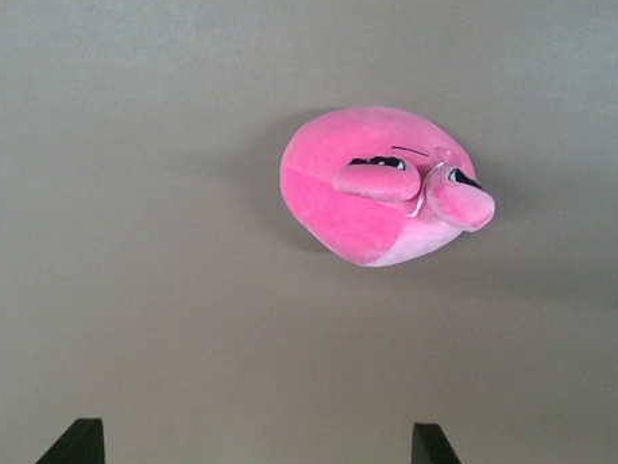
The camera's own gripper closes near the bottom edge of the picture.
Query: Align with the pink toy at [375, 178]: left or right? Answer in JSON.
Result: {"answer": "right"}
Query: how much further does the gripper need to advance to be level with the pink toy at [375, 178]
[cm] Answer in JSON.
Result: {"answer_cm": 22.3}
